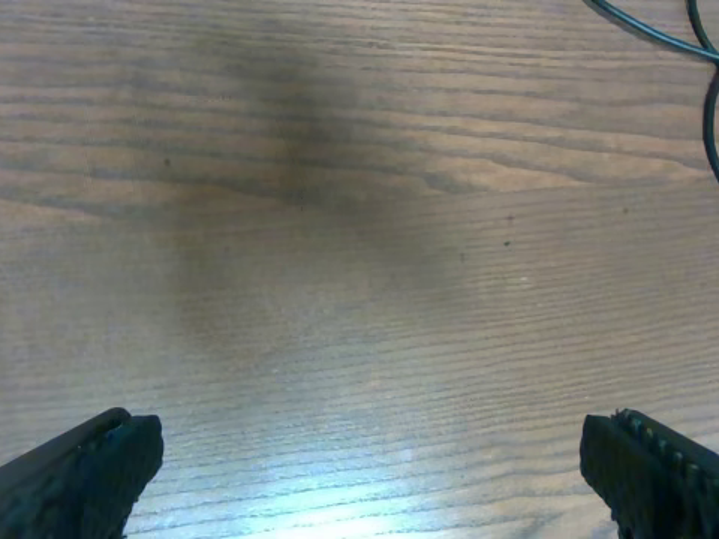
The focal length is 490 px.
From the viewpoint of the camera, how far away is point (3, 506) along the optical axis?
6.3 centimetres

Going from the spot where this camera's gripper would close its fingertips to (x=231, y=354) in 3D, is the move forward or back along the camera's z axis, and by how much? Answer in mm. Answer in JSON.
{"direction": "forward", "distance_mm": 142}

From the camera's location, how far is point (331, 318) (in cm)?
24.9

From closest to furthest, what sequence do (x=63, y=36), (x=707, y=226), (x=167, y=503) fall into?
1. (x=167, y=503)
2. (x=63, y=36)
3. (x=707, y=226)

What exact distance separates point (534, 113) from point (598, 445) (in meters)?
0.248

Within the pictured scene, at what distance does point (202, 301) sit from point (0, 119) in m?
0.129

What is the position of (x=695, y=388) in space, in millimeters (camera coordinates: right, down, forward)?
(202, 72, 282)

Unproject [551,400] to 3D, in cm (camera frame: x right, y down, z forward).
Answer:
(10.6, 7.2, 26.4)

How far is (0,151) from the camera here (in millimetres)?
232

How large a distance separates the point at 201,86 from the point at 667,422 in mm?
321

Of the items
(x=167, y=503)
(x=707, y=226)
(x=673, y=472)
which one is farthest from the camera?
(x=707, y=226)

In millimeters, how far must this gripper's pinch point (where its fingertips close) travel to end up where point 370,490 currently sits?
161

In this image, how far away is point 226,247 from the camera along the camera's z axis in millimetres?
245

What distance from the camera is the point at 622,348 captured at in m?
0.277

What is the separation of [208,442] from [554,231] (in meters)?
0.218

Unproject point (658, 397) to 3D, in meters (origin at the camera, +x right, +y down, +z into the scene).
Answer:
(0.175, 0.075, 0.277)

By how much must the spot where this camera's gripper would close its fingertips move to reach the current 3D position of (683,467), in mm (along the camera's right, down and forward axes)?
(43, -6, -30)

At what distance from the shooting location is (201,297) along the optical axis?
0.239 metres

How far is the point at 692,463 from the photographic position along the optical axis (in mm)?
65

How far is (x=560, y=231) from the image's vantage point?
0.282m

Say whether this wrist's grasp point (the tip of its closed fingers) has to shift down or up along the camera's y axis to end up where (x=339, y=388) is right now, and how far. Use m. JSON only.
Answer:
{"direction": "down", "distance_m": 0.026}

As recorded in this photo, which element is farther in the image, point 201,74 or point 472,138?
point 472,138

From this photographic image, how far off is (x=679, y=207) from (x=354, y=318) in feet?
0.731

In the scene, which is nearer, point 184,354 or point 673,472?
point 673,472

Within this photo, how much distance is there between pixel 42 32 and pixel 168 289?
0.144 meters

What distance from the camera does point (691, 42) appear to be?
32.7 centimetres

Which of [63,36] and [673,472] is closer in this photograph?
[673,472]
